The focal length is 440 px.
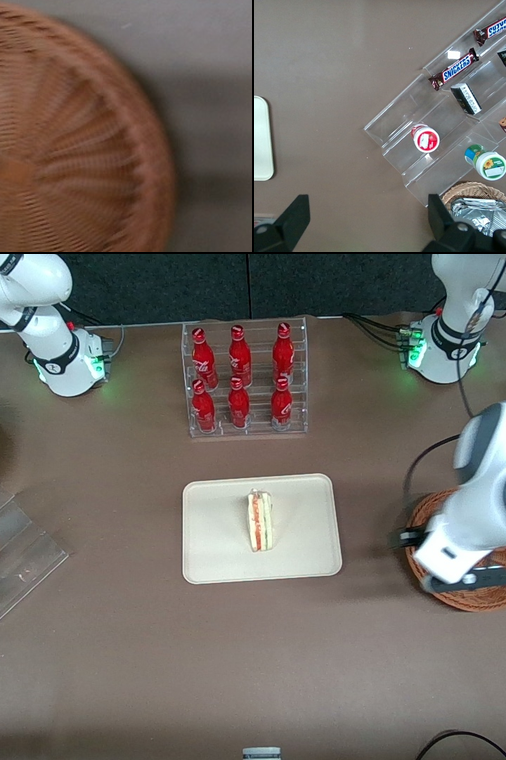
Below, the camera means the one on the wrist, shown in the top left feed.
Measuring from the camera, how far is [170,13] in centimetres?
38.2

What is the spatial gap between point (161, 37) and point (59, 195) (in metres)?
0.177

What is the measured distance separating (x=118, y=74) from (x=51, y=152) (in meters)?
0.119

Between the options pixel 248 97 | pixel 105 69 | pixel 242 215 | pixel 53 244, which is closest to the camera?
pixel 105 69

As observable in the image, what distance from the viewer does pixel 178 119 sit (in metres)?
0.403

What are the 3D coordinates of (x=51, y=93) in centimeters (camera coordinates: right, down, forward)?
(-6.3, -2.7, 40.6)

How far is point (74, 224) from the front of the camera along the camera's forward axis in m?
0.434

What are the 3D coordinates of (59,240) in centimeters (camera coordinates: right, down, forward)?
(-6.4, 11.4, 44.2)

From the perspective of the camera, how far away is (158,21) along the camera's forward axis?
386 mm

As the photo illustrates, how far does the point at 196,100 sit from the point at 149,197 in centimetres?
9.8

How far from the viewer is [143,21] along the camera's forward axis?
0.388 meters

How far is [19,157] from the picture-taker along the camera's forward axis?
434mm

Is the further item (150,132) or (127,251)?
(127,251)

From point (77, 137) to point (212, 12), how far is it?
16.2cm

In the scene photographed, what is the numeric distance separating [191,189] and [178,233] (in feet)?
0.164

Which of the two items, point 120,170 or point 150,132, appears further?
point 120,170

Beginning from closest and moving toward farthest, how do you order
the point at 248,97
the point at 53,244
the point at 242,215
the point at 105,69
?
1. the point at 105,69
2. the point at 248,97
3. the point at 242,215
4. the point at 53,244

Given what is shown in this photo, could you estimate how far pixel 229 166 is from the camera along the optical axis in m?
0.404

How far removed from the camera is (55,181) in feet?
1.406

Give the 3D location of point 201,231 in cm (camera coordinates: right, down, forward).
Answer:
(7.5, 10.6, 42.6)

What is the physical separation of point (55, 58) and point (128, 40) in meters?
0.063

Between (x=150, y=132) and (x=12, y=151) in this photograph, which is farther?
(x=12, y=151)

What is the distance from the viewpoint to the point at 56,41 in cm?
34.6
